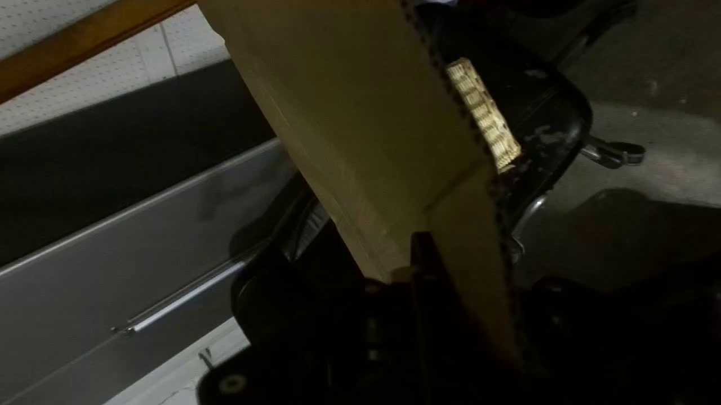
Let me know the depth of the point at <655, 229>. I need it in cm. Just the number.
137

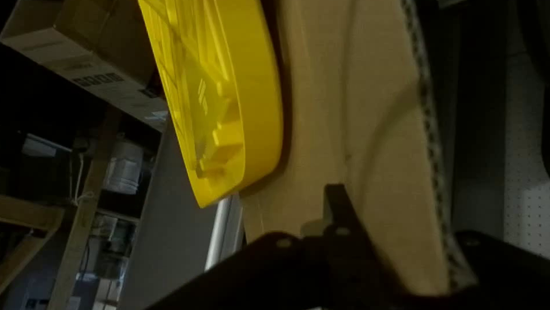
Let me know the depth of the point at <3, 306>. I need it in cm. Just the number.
233

